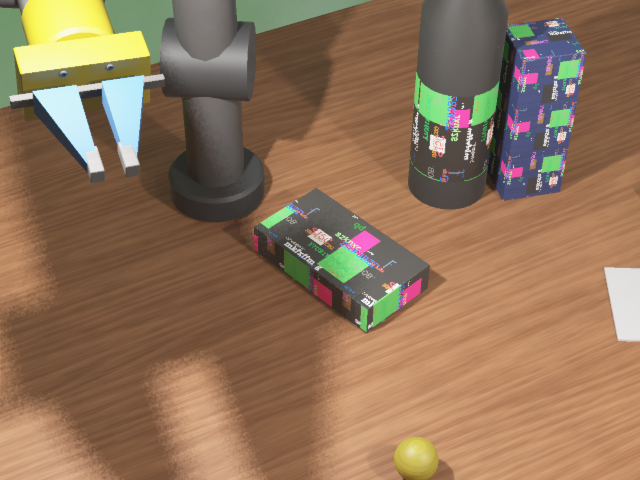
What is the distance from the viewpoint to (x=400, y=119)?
1480 millimetres

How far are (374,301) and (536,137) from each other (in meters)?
0.273

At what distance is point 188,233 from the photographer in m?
1.328

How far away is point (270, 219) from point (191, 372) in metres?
0.199

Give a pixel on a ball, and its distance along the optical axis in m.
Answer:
(416,459), 1.067 m

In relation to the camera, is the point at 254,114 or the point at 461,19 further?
the point at 254,114

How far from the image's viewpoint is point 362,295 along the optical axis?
3.975 feet

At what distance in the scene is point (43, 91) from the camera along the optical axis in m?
0.877

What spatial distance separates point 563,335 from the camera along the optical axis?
1224 millimetres

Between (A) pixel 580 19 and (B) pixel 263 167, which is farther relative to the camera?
(A) pixel 580 19

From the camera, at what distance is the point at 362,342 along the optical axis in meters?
1.214

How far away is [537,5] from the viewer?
1669 mm

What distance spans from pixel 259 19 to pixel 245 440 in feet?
7.482

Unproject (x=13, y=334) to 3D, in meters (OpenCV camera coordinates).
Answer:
(-0.306, 0.094, 1.217)

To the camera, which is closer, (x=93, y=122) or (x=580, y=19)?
(x=93, y=122)

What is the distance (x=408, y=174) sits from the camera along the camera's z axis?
4.554ft

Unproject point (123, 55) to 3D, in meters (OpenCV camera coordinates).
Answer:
(-0.144, -0.135, 0.892)

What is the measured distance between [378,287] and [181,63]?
298 millimetres
